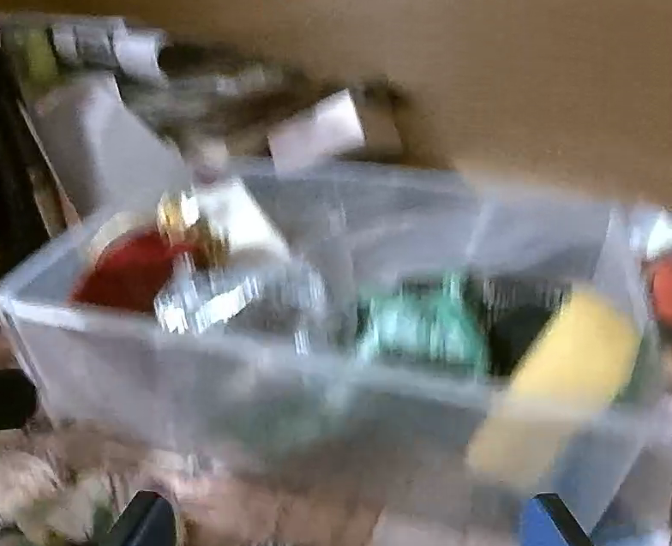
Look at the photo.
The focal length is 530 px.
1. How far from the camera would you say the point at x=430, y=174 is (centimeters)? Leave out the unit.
40.5
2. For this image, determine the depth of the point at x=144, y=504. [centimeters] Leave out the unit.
9.6
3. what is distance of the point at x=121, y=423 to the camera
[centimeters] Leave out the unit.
21.9
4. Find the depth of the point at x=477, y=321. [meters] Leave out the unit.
0.192
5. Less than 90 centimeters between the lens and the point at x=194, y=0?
Yes
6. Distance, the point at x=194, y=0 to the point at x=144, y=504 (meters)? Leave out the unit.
0.454
